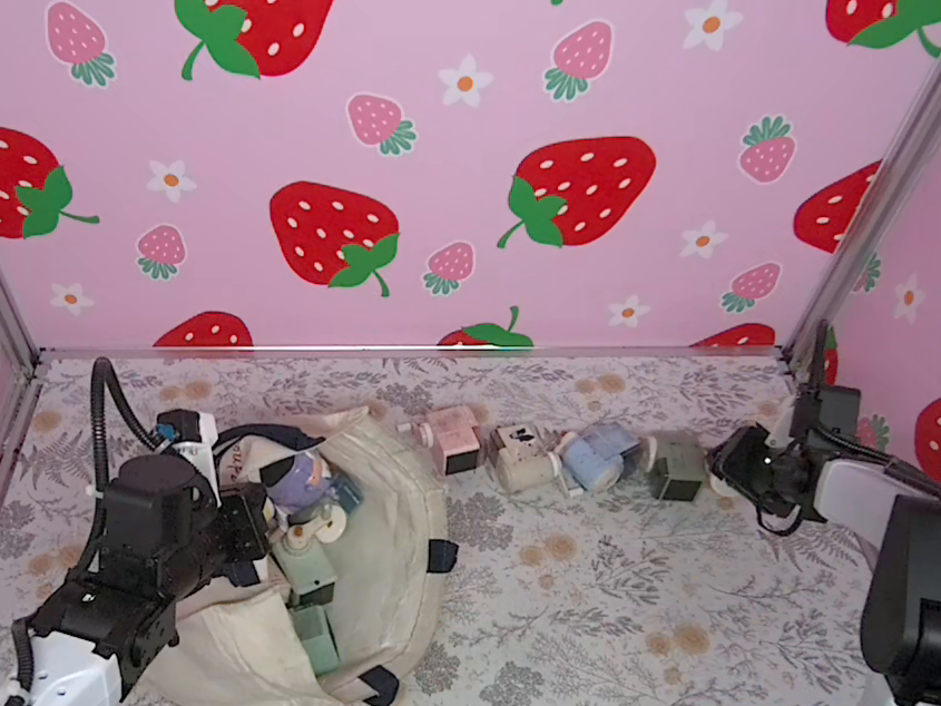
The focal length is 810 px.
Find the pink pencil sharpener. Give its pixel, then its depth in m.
(454, 428), 1.076 m
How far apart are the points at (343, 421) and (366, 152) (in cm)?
37.1
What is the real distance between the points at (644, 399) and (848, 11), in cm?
52.3
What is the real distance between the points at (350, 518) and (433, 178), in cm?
45.1
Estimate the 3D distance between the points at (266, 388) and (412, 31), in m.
0.52
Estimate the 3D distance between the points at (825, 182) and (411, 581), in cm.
75.1
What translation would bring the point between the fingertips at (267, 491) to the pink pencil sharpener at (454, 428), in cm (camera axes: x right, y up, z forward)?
21.6, 6.5, 25.5
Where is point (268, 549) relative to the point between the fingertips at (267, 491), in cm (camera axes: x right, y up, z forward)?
1.3, -4.5, -9.6
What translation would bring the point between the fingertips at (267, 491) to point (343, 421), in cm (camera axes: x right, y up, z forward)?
7.5, 7.2, 5.5
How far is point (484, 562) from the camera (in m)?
1.01
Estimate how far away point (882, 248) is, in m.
1.09
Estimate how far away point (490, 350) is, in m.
1.27
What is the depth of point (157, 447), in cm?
69.6
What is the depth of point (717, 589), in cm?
98.9
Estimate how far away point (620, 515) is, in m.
1.06
